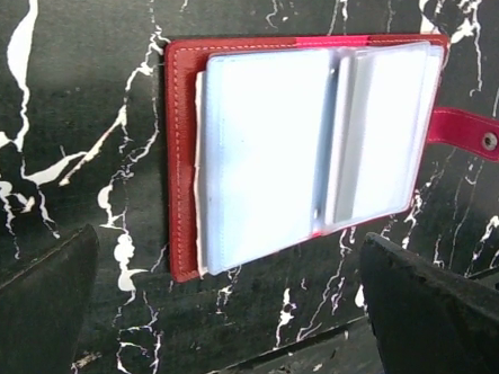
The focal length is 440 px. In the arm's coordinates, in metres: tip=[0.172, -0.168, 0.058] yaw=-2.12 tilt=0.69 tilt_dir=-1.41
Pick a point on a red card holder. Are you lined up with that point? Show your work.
Red card holder: at (483, 136)
Spot straight below the gripper: (175, 195)
Offset right in the image: about 0.166 m
Offset up in the image: about 0.003 m
Image right, in the arm's axes = (cos(yaw), sin(yaw)) = (cos(-2.12), sin(-2.12)) = (-0.522, -0.853)
Image up, in the arm's axes = (-sin(yaw), cos(yaw)) = (0.853, -0.522)
Move = offset right * image right + offset up * image up = 0.166 * (-0.522, -0.853) + 0.003 * (0.853, -0.522) = (-0.084, -0.143) m
Goal = tip + move = (0.172, -0.168) + (-0.084, -0.143) = (0.088, -0.311) m
Distance to move = sqrt((-0.084)^2 + (-0.143)^2) = 0.166 m
Lined up (within 0.02 m)? 0.166 >= 0.02, so no
